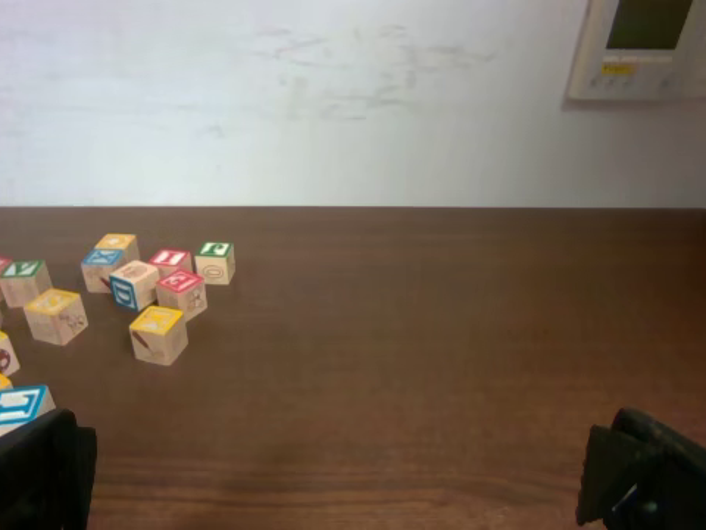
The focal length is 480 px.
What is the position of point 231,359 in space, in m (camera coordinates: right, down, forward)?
(-0.093, 0.073, 0.359)

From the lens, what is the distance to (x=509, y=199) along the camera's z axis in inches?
25.76

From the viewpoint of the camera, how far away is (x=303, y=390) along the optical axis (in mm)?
337

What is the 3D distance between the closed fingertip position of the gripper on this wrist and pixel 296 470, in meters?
0.206

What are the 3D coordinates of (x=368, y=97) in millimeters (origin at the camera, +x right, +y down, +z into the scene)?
(17, -197, 566)

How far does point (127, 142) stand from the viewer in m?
0.558

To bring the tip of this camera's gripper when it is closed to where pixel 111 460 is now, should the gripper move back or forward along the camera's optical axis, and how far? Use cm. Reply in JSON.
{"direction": "forward", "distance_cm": 18.1}

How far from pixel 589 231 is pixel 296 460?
1.563 feet

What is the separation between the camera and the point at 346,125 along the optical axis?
0.580m

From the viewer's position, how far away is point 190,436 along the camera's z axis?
295 millimetres

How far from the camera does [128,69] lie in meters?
0.518

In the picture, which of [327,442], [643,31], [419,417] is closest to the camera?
[327,442]

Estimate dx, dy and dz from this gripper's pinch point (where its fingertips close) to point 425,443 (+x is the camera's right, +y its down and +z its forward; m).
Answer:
(0.053, 0.078, 0.210)

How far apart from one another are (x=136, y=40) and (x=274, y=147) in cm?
19.2

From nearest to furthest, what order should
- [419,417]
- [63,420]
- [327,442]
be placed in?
[63,420]
[327,442]
[419,417]

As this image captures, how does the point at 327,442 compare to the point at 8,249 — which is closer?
the point at 327,442

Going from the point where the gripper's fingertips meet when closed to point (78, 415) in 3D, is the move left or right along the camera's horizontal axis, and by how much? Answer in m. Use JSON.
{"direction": "left", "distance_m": 0.174}

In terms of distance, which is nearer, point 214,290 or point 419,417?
point 419,417

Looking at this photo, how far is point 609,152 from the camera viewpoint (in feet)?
2.085

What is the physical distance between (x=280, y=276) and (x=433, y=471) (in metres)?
0.246

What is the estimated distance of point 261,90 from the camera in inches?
21.56

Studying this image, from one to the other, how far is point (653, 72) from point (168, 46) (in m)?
0.558

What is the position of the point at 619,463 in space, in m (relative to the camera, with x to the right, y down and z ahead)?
(0.046, 0.034, 0.086)

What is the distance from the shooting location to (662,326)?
17.19 inches

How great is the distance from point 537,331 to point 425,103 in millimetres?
305

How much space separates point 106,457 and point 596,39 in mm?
624

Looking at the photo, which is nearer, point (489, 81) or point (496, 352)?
point (496, 352)
